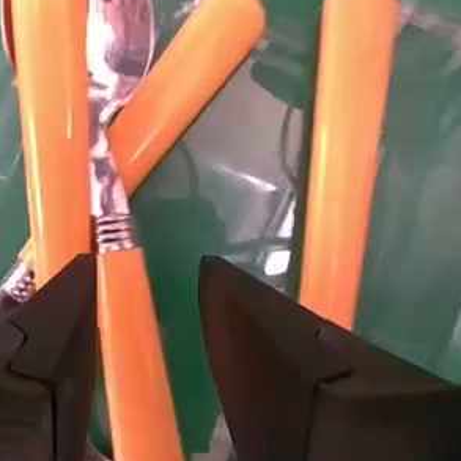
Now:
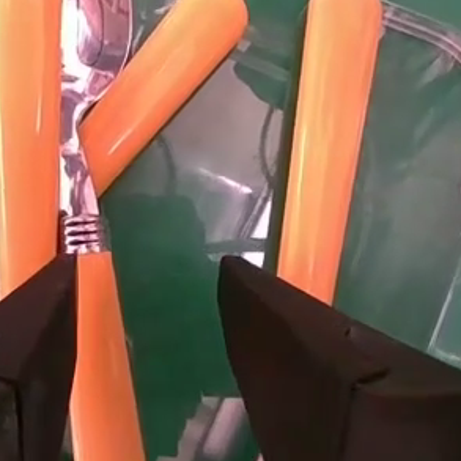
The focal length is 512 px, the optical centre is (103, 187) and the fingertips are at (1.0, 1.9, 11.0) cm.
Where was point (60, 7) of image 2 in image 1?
[85, 18]
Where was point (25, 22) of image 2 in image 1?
[53, 35]
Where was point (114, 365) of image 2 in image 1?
[148, 361]
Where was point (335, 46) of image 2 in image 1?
[350, 44]
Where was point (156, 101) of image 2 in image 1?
[179, 104]
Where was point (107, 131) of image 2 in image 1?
[134, 134]
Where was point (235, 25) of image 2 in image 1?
[252, 28]
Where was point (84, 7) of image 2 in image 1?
[109, 17]
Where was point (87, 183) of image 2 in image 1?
[116, 184]
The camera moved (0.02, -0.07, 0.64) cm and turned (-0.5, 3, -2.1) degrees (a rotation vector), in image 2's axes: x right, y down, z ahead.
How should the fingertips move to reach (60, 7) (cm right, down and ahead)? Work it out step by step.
Same point in image 1: (85, 18)
Lens distortion: small
Corrected for the turn = (85, 18) rotated by (0.5, -3, 2.1) degrees = (64, 11)
Disparity in x = 64 − 60 = 4 px, too small to triangulate
Depth by eye ≈ 10.9 cm
Right of the camera = (x − centre x) × depth ÷ focal length = (60 − 103) × 10.9 ÷ 512 = -0.9 cm
Down from the camera = (y − centre y) × depth ÷ focal length = (7 − 187) × 10.9 ÷ 512 = -3.8 cm
From the fingertips = (right, down, depth) − fingertips = (-0.9, -3.8, 10.9) − (1.0, 1.9, 11.0) = (-1.9, -5.7, -0.1) cm
Would the fingertips close on that exact spot? no
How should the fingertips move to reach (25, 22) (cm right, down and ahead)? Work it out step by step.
Same point in image 1: (53, 35)
Lens distortion: small
Corrected for the turn = (53, 35) rotated by (0.5, -3, 2.1) degrees = (31, 27)
Disparity in x = 31 − 25 = 6 px, too small to triangulate
Depth by eye ≈ 10.5 cm
Right of the camera = (x − centre x) × depth ÷ focal length = (25 − 103) × 10.5 ÷ 512 = -1.6 cm
Down from the camera = (y − centre y) × depth ÷ focal length = (22 − 187) × 10.5 ÷ 512 = -3.4 cm
From the fingertips = (right, down, depth) − fingertips = (-1.6, -3.4, 10.5) − (1.0, 1.9, 11.0) = (-2.6, -5.3, -0.5) cm
Would the fingertips close on that exact spot? no
